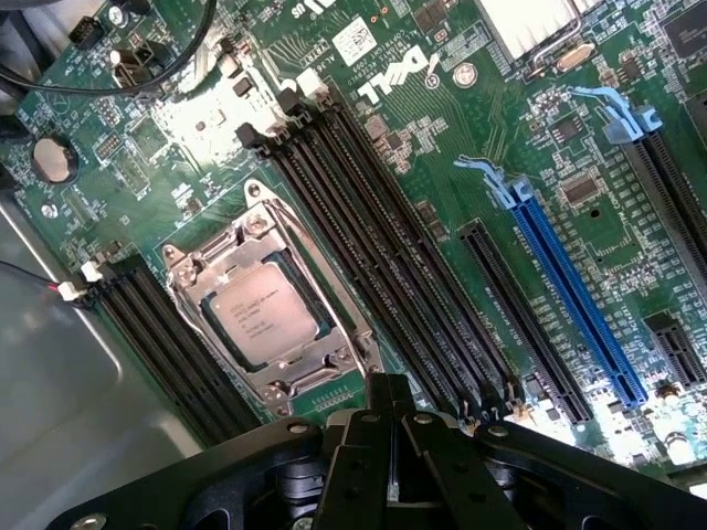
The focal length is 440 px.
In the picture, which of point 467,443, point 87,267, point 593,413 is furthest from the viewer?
point 87,267

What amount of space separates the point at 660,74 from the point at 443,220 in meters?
0.083

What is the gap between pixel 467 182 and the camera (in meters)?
0.163

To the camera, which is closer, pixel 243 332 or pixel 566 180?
pixel 566 180

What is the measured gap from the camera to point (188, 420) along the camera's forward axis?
23.5 centimetres

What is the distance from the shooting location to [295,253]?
18.5 centimetres

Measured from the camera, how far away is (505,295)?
0.163 meters

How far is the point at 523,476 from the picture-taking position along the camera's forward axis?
96 millimetres

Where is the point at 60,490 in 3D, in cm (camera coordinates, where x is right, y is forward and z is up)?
(-12.5, 18.3, -9.4)

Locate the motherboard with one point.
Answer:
(441, 133)

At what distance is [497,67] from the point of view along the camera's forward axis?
0.148 meters

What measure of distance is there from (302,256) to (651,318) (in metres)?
0.137

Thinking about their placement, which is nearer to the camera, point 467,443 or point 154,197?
point 467,443

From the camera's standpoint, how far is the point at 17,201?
22.3 cm

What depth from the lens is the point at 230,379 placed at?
0.224 m

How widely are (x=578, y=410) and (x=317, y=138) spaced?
0.480 ft

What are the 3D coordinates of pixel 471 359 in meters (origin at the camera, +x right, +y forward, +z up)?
(0.049, 0.180, -0.037)

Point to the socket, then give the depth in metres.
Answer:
(270,311), 0.193 metres
